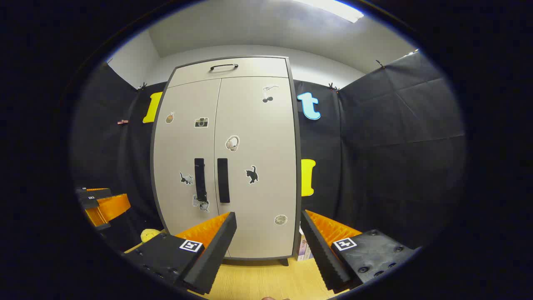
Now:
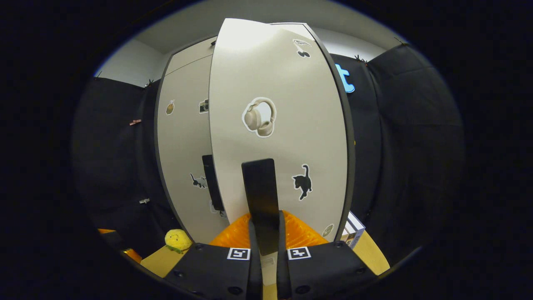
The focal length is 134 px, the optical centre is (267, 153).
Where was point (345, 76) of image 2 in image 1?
[314, 104]
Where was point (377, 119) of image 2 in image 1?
[338, 142]
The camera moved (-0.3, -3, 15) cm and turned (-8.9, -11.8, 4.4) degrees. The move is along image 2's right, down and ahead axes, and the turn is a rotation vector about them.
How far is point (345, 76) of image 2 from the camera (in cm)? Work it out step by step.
Match in image 1: (314, 104)
Lens distortion: too large to triangulate
Depth ≈ 64.2 cm
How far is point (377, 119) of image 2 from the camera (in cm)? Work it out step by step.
Match in image 1: (338, 142)
Lens distortion: too large to triangulate
Depth ≈ 65.0 cm
